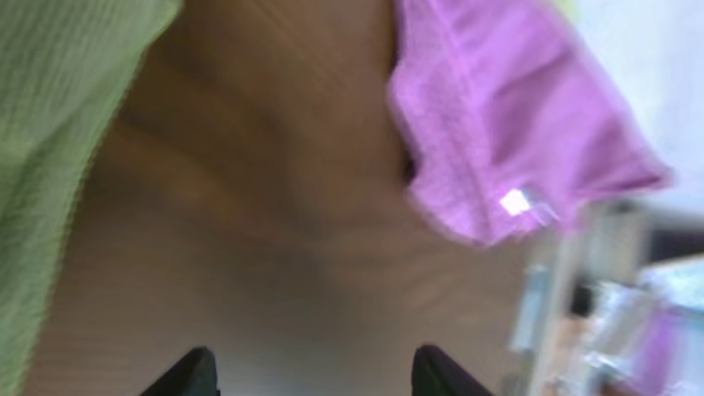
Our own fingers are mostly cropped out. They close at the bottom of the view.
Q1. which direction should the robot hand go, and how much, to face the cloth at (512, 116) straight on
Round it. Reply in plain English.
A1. Relative to where the gripper currently aims, the cloth at (512, 116) lies 5 in right and 0 in up.

